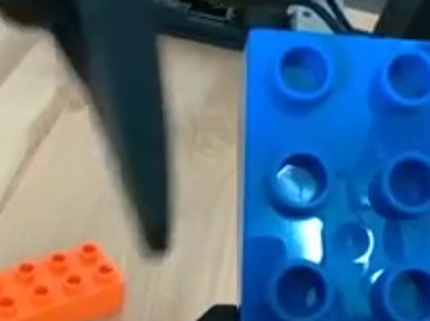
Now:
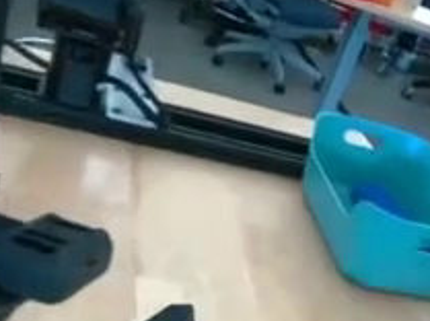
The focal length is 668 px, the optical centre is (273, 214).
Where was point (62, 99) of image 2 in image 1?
[250, 23]
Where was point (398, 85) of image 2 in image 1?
out of view
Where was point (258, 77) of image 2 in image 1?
out of view
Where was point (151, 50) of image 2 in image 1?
out of view
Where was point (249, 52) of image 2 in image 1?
out of view
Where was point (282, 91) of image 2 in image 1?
out of view
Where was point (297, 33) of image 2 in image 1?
out of view
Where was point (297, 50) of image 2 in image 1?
out of view
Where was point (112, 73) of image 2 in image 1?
out of view
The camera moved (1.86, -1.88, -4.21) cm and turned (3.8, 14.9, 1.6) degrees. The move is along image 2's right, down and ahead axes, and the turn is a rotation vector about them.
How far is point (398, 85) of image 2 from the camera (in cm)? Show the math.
In image 1: out of view, so can't triangulate
Estimated depth ≈ 415.2 cm
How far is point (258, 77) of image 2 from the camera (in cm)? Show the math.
In image 1: out of view, so can't triangulate
Estimated depth ≈ 347.2 cm
